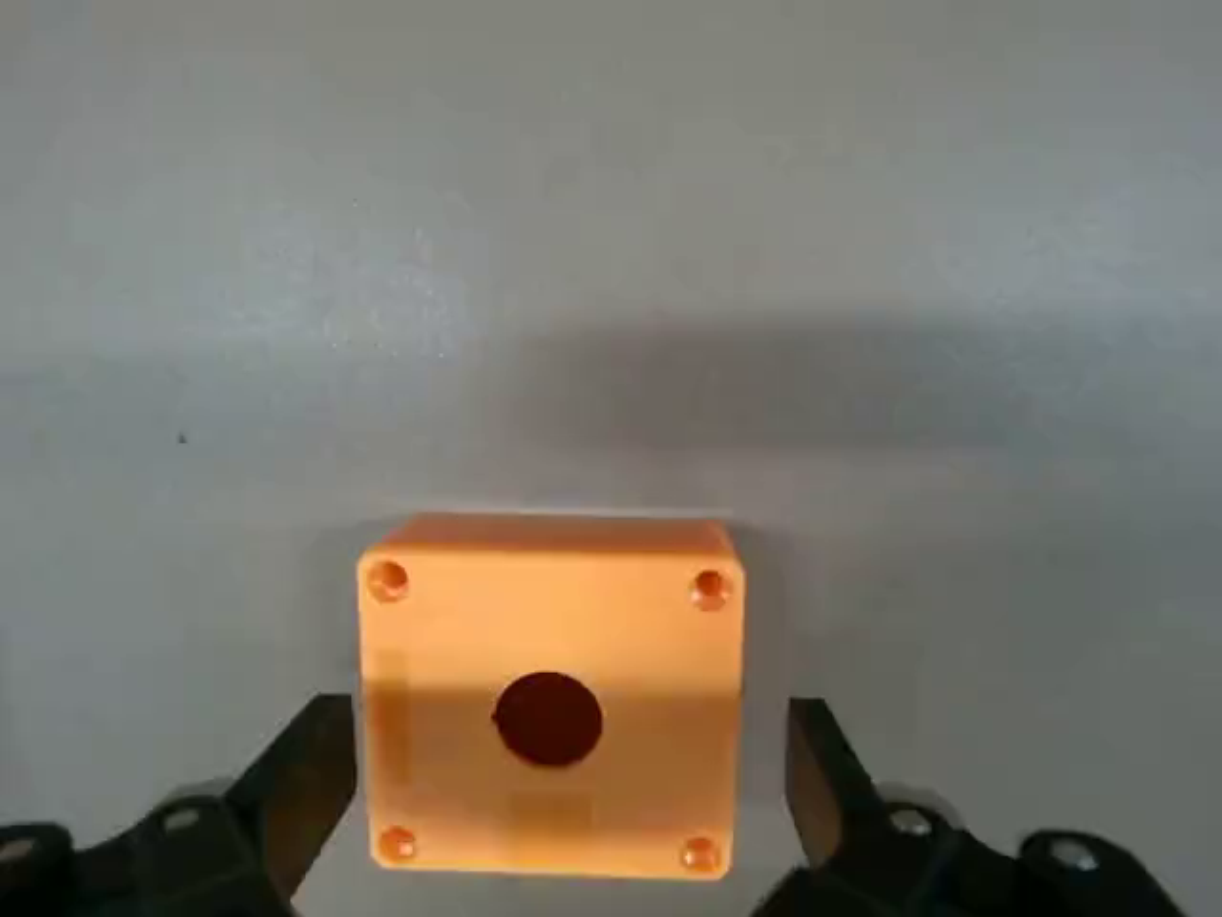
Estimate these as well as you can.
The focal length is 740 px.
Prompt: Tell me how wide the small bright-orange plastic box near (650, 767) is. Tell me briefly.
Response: Close to 0.077m.

